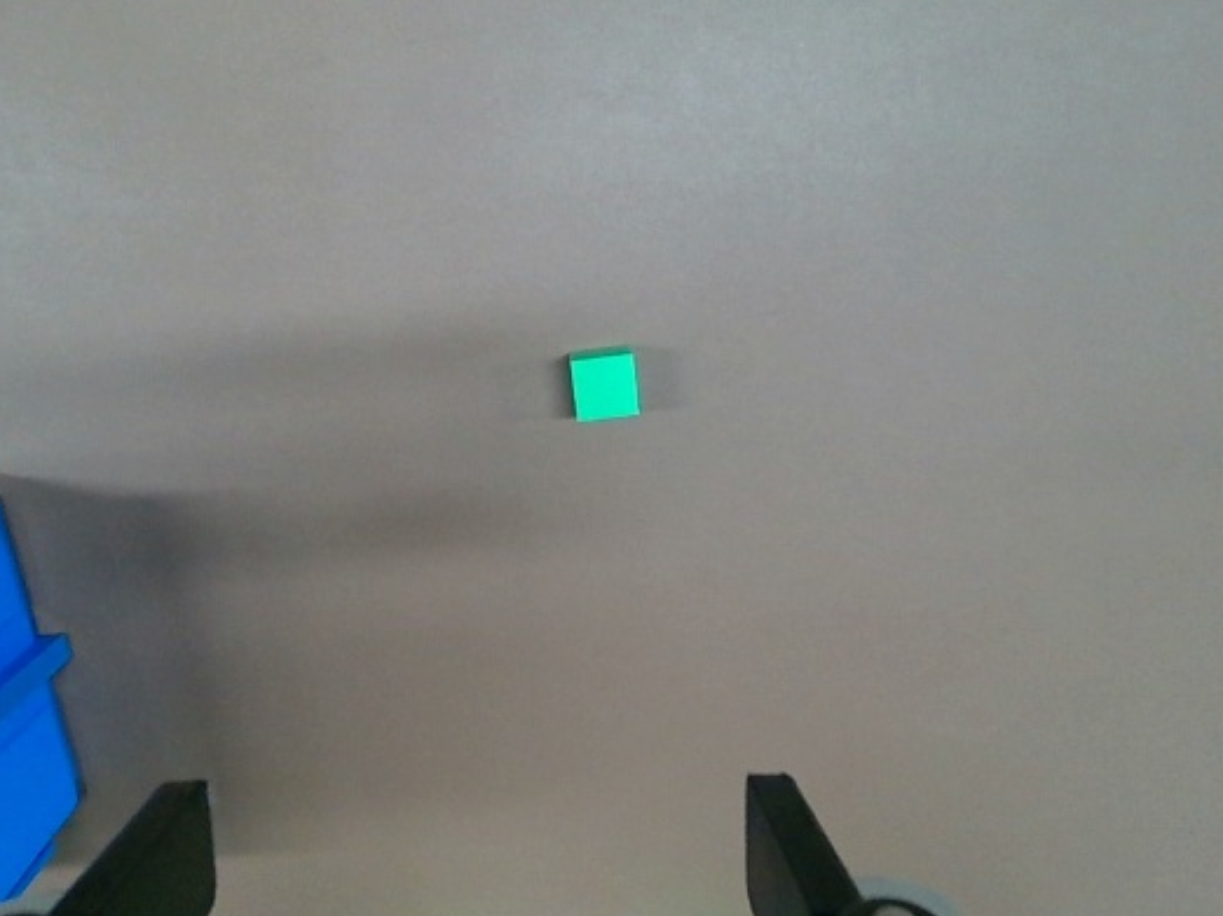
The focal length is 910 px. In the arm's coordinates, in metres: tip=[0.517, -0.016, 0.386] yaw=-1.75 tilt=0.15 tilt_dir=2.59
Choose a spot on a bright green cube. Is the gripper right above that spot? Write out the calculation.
Bright green cube: pixel (605, 376)
Where the gripper would land: (551, 396)
Gap right in the picture: about 0.031 m
Gap up in the picture: about 0.017 m
Picture right, in the arm's axes = (cos(yaw), sin(yaw)) = (cos(-1.75), sin(-1.75)) = (-0.178, -0.984)
Picture up, in the arm's axes = (-sin(yaw), cos(yaw)) = (0.984, -0.178)
Move = gap right * picture right + gap up * picture up = 0.031 * (-0.178, -0.984) + 0.017 * (0.984, -0.178) = (0.011, -0.034) m
Target = tip + move = (0.517, -0.016) + (0.011, -0.034) = (0.528, -0.050) m
Length of the move = sqrt(0.011^2 + (-0.034)^2) = 0.036 m
Lined up (within 0.02 m)? 0.036 >= 0.02, so no
